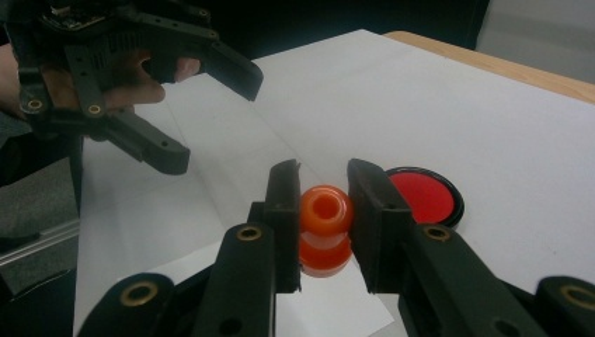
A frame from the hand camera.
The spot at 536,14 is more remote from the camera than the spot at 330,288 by 1.09 m.
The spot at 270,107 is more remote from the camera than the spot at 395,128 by 0.06 m.
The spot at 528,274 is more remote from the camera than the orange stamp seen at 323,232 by 0.10 m.
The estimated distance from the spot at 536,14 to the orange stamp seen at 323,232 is 1.70 m.
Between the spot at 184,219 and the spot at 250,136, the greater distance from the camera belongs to the spot at 250,136.
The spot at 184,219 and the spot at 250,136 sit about 0.12 m from each other.
